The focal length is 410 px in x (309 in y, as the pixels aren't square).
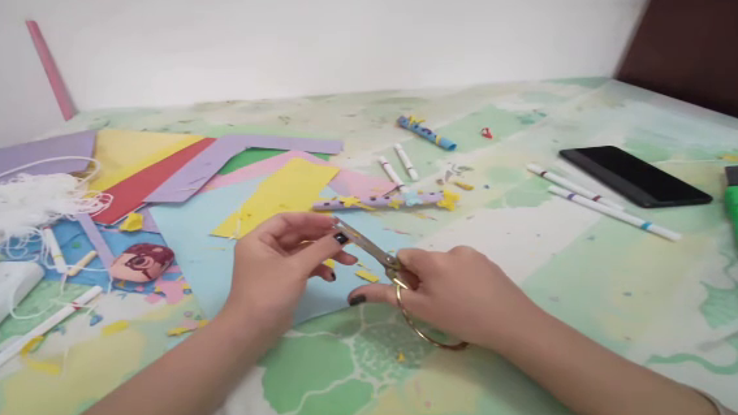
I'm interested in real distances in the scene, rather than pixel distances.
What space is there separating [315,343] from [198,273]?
14.5cm

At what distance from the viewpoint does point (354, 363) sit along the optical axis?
0.970 ft

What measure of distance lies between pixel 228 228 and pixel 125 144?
1.295 feet

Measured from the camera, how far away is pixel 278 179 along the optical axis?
535mm

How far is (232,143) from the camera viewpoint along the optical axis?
648mm

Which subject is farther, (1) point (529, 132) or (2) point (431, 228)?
(1) point (529, 132)

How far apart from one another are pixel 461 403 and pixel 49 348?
30.9 centimetres

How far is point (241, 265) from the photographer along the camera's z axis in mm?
281

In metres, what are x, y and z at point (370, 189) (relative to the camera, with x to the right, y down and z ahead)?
(-0.002, -0.031, 0.512)

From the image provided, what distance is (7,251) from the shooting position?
39.1cm

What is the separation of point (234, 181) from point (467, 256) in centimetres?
34.5

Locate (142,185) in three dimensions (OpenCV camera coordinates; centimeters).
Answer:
(-30.5, -3.8, 50.6)

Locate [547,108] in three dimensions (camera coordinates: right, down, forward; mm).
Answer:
(313, -239, 786)

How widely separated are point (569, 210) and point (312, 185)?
289 mm

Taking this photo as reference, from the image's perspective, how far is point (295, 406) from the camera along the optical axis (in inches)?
10.46

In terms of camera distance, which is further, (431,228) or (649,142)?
(649,142)

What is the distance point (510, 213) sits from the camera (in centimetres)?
47.3

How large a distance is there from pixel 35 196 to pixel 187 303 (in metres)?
0.310

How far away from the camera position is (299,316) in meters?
0.328

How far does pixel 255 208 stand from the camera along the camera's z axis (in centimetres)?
46.4
